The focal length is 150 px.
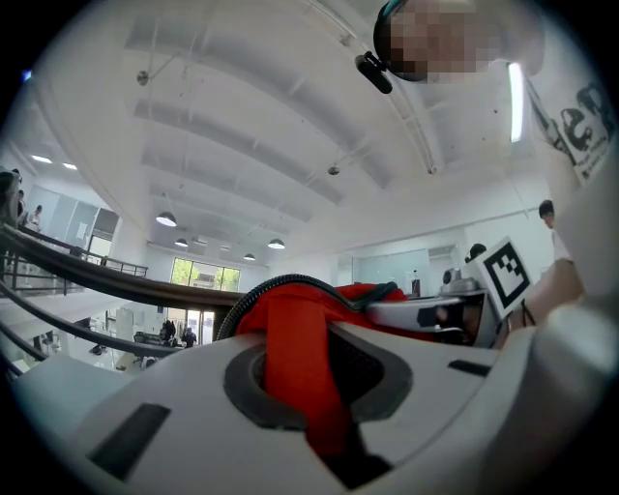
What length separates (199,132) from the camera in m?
1.954

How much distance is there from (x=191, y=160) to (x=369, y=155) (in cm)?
405.1

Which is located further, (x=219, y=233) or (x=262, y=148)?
(x=219, y=233)

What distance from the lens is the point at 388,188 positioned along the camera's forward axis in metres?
3.081

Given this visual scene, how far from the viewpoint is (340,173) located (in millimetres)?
3102

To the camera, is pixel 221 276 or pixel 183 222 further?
pixel 221 276

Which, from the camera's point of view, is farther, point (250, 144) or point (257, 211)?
point (257, 211)

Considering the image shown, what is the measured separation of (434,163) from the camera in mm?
2043

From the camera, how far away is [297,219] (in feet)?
16.203

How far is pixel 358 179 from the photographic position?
10.555ft

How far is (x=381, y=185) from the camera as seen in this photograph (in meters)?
3.062

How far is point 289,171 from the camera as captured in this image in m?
3.145

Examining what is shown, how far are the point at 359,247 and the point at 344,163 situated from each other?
1966 millimetres

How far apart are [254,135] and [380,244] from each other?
3.500m

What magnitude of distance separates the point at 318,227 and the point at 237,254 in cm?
395.5

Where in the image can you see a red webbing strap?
(295, 359)

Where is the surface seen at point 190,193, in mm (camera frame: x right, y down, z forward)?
(-3670, -1628, 3558)

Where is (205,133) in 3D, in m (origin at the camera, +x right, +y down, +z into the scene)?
(-2.019, -2.182, 2.017)
